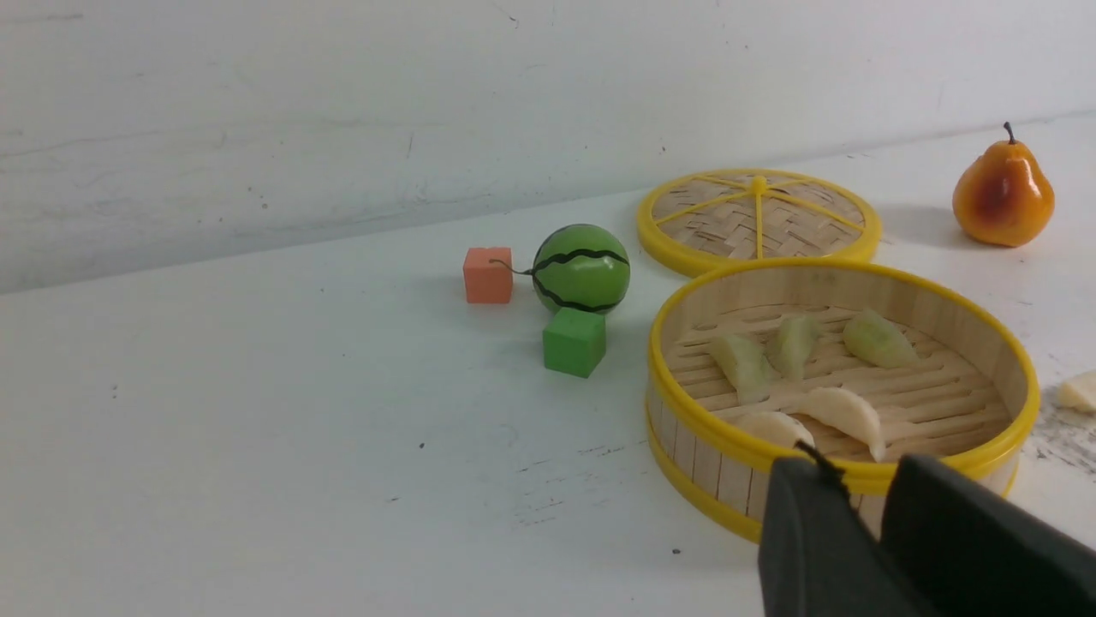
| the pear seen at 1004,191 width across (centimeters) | 8 |
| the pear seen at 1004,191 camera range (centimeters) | 66 |
